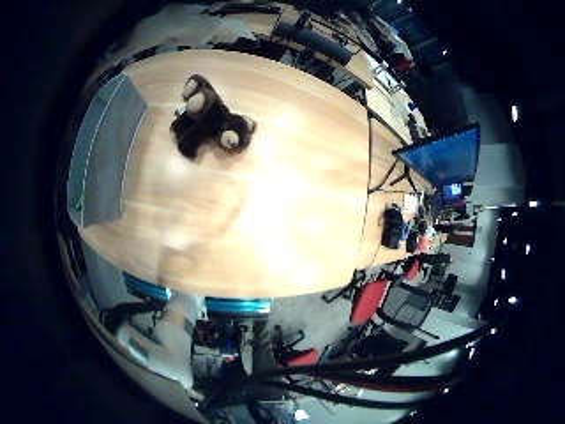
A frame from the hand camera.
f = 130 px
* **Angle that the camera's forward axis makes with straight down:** 18°
